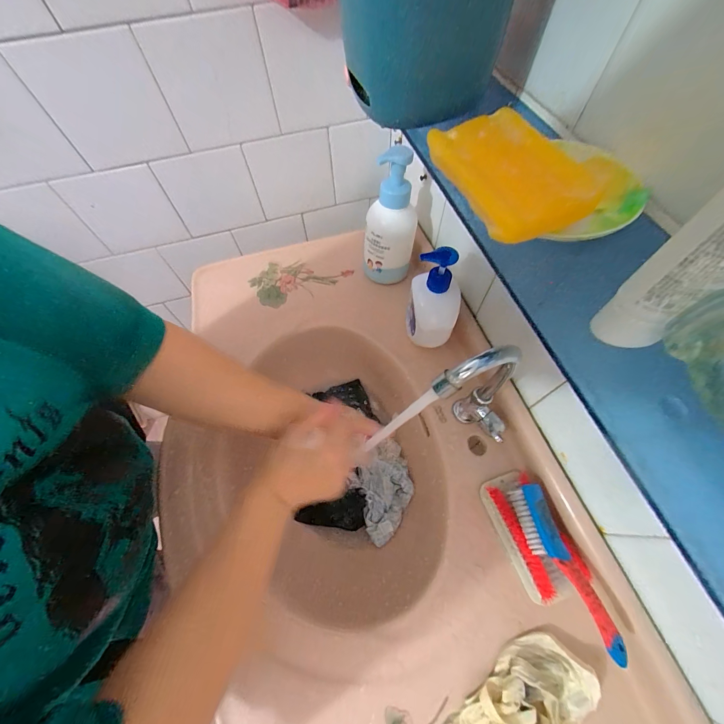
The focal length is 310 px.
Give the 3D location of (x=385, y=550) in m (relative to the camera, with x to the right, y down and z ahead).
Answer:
(0.033, 0.264, 0.437)

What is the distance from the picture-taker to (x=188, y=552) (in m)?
0.362

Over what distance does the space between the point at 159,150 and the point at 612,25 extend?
1.863 feet

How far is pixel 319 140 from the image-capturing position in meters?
0.547

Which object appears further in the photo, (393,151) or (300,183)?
(300,183)

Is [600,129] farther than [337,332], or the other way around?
[337,332]

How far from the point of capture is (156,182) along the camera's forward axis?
1.724ft

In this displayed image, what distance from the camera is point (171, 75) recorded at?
0.419 meters

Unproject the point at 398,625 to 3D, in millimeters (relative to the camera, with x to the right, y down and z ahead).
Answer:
(40, 286, 339)

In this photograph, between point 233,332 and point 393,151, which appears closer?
point 393,151

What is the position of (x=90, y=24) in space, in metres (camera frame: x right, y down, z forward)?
(-0.315, -0.390, 0.361)

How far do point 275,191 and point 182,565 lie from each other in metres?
0.613

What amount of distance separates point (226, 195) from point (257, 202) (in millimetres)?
57

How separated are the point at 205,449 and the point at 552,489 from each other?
443 millimetres

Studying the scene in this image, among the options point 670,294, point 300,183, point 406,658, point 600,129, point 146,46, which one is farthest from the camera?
point 300,183

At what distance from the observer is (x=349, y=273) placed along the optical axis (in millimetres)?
573

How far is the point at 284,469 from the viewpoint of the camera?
0.313 metres

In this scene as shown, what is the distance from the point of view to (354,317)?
0.533m

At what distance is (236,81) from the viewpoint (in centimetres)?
44.5

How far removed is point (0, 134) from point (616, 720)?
98.6 cm

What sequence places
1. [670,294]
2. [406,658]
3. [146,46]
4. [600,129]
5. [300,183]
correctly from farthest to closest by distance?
[300,183] → [146,46] → [406,658] → [600,129] → [670,294]

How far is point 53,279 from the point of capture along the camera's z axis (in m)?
0.241
